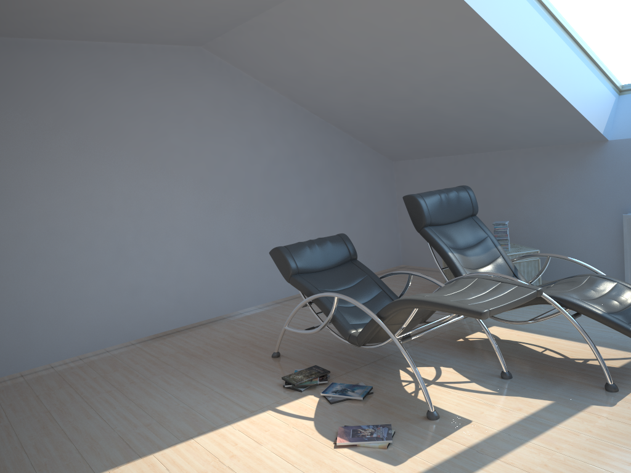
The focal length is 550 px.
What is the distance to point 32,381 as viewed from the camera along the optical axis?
185 inches

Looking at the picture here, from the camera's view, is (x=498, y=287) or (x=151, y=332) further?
(x=151, y=332)

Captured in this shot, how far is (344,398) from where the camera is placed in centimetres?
365

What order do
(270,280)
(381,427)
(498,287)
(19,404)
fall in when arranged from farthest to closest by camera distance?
(270,280), (19,404), (498,287), (381,427)

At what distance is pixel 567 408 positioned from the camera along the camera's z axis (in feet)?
10.6

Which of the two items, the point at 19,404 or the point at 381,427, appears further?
the point at 19,404

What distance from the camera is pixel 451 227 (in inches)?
182

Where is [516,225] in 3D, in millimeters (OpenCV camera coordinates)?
(2282, -130, 6218)

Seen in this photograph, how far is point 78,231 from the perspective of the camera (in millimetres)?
5103

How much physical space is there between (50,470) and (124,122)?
3.30 metres

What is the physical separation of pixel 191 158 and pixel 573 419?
427 cm

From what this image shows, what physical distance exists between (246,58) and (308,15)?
1296 millimetres

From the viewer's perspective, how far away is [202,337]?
5.45 metres

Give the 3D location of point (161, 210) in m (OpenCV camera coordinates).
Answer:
(-1.58, -0.26, 5.58)

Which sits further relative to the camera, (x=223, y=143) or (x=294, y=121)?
(x=294, y=121)

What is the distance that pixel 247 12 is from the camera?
4.73 m

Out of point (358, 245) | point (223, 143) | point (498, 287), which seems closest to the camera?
point (498, 287)

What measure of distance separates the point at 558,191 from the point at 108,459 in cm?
489

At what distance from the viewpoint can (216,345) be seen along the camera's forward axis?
16.9 feet

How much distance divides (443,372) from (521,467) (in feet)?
4.17

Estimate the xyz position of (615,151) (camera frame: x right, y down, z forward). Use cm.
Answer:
(288, -81, 524)

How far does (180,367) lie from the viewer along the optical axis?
183 inches

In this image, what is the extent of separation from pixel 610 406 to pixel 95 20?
4.66 meters
